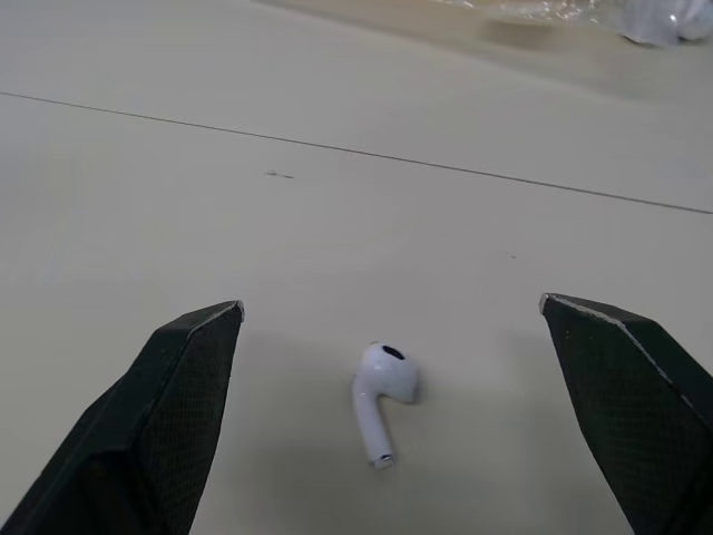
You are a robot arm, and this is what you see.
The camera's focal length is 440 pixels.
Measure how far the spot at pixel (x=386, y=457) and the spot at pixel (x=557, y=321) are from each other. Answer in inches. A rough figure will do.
2 inches
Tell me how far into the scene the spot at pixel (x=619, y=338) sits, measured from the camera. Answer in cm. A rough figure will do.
7 centimeters
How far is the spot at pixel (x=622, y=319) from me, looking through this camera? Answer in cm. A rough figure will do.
8 centimeters
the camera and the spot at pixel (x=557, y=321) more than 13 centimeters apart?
no
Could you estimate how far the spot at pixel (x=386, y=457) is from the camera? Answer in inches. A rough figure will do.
4 inches
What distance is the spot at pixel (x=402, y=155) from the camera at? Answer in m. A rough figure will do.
0.18 meters
